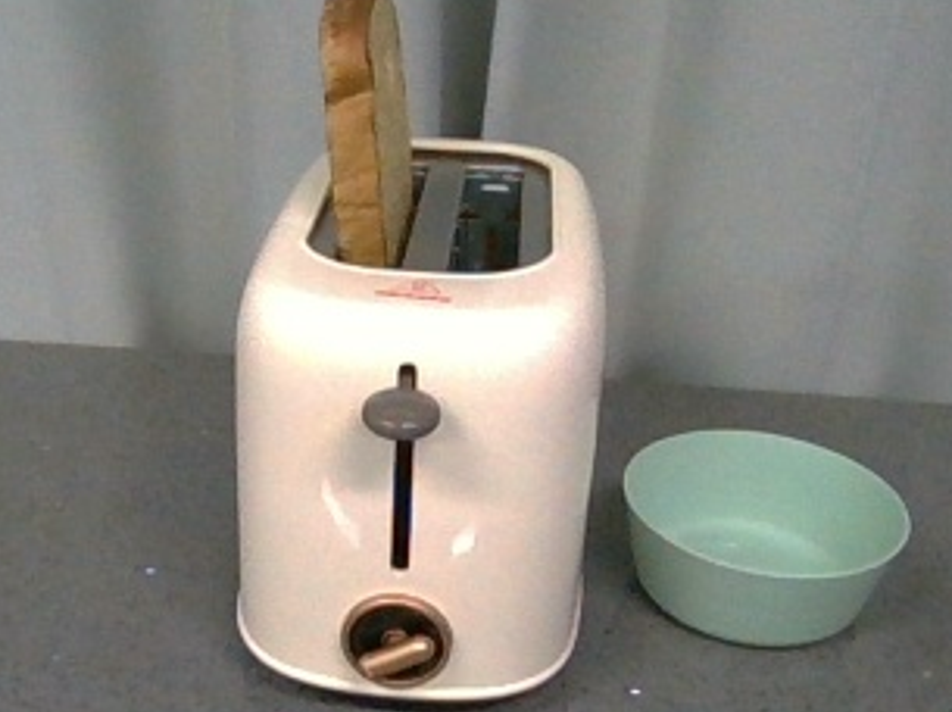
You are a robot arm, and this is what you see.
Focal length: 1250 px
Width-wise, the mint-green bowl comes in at 11.4 cm.
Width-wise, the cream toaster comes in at 12.0 cm.
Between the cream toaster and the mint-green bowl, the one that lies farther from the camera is the mint-green bowl.
